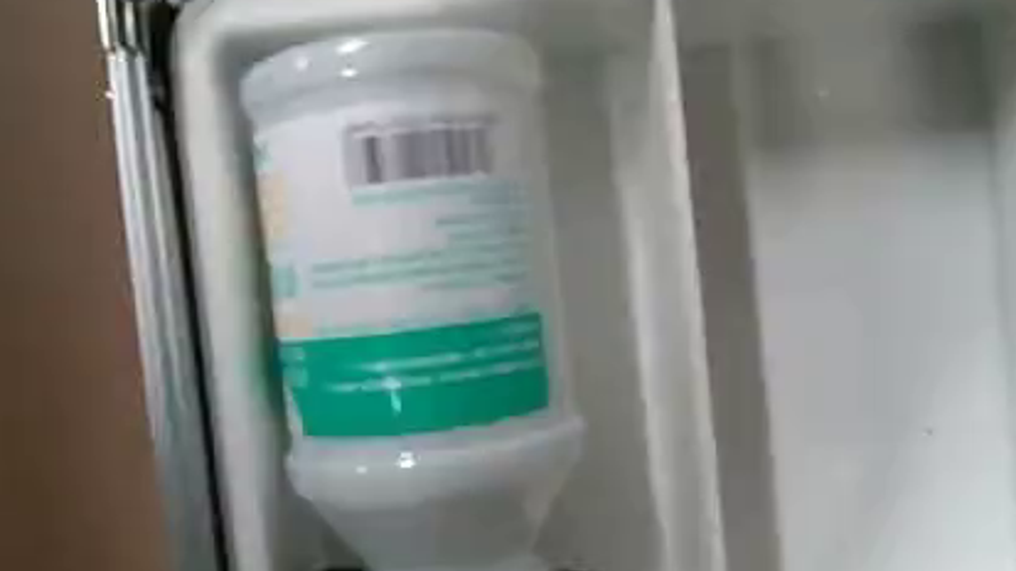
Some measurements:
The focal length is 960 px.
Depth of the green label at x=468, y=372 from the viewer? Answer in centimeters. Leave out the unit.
12.9
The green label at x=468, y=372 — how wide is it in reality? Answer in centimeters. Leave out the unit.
1.4
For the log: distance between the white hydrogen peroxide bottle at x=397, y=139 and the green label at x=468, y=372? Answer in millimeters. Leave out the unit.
33
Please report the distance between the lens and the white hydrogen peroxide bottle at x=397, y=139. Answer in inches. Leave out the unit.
5.0
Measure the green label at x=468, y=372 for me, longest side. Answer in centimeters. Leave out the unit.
3.6
